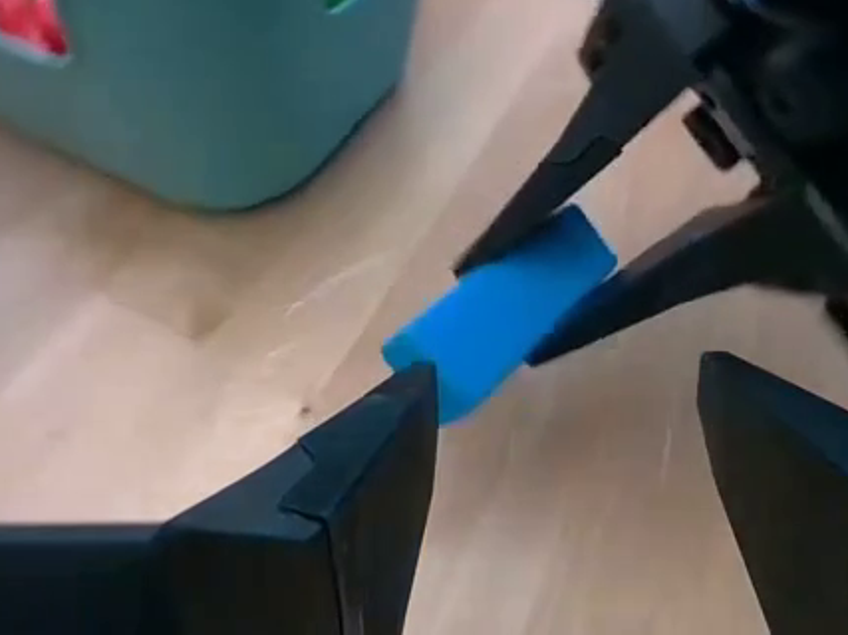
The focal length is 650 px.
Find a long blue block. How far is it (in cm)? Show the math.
Location: (493, 318)
Opposite edges: (472, 272), (535, 347)
Apparent size = sqrt((535 - 472)**2 + (347 - 272)**2) = 98 px
Real size ~ 2.3 cm
Depth = focal length * real size / apparent size = 650 * 2.3 / 98 = 15.3 cm
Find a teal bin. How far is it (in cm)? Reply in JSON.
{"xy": [223, 76], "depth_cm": 20.0}
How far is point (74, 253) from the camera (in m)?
0.241
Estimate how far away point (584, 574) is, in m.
0.200
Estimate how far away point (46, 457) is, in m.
0.198
